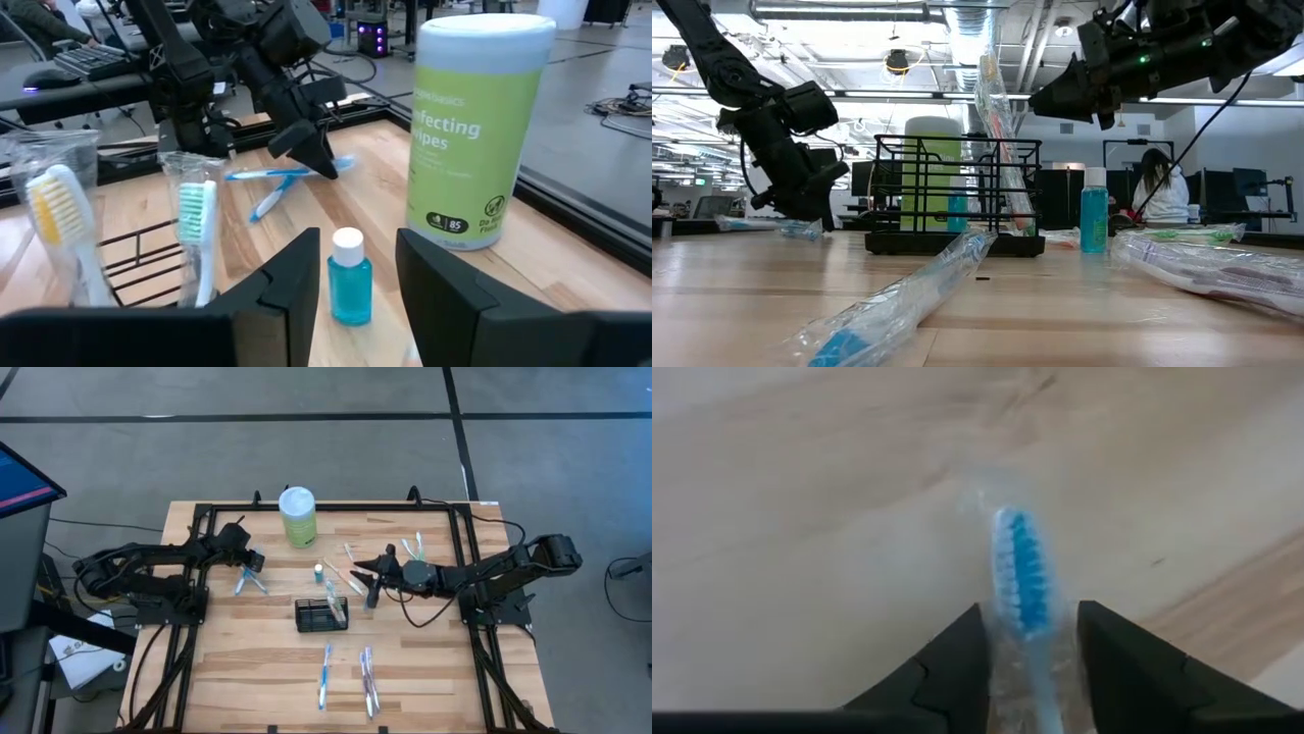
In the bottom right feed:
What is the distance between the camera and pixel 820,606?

Maybe 10.9cm.

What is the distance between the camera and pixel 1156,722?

Maybe 6.5cm.

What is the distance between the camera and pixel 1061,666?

Maybe 10.6cm.

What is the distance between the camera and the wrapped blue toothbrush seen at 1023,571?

Maybe 10.6cm.

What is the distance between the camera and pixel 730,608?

Maybe 10.6cm.

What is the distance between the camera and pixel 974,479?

Maybe 12.2cm.

